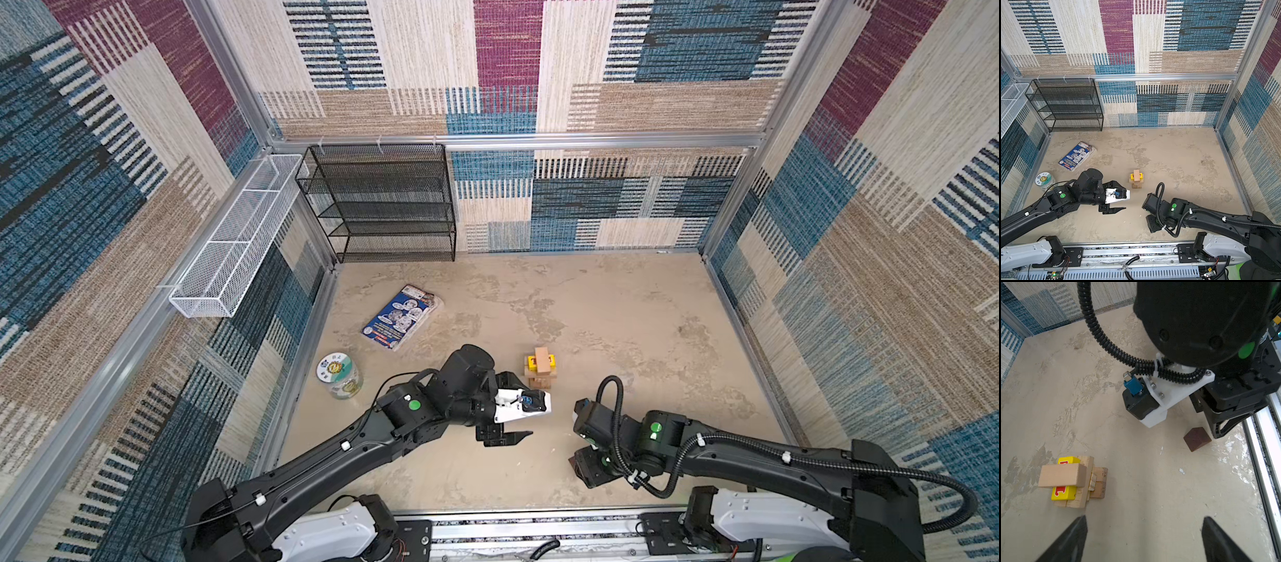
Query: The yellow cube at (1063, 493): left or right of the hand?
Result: The answer is left.
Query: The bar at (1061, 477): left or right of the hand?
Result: The answer is left.
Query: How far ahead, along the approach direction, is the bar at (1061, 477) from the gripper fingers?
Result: Close to 11.3 cm.
